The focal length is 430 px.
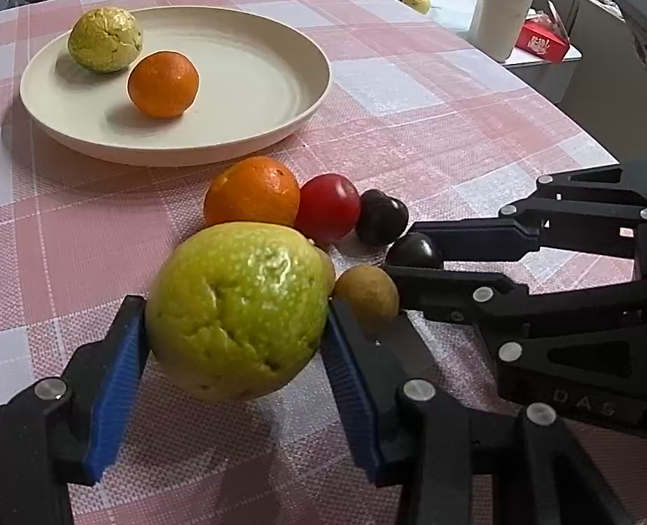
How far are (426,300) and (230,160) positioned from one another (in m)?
0.13

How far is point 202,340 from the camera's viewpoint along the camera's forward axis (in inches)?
3.84

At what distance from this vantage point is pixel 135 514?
0.11 metres

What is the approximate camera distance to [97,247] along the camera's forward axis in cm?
16.7

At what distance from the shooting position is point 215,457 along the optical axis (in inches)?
5.08

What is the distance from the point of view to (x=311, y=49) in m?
0.27

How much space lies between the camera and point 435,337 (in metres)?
0.18

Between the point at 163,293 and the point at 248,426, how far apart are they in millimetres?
63

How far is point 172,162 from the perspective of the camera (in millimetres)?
185

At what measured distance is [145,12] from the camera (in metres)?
0.28

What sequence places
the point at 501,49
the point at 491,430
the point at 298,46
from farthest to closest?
the point at 501,49 → the point at 298,46 → the point at 491,430

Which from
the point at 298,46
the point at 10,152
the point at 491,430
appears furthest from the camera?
the point at 298,46

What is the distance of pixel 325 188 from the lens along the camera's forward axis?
17.8cm

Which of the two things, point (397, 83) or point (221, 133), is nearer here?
point (221, 133)

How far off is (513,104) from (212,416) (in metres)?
0.34

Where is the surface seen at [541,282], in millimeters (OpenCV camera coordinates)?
(117, 15, 208)

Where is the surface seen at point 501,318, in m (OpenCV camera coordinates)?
(0.058, 0.020, 0.130)

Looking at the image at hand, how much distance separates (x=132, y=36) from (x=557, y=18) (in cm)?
84.7

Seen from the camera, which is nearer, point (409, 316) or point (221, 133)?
point (409, 316)

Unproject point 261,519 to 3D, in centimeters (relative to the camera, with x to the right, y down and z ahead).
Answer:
(-1.5, 8.4, 11.9)

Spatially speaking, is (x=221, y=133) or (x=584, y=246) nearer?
(x=584, y=246)

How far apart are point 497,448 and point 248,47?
31.1 cm

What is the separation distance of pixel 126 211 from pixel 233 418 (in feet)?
0.36
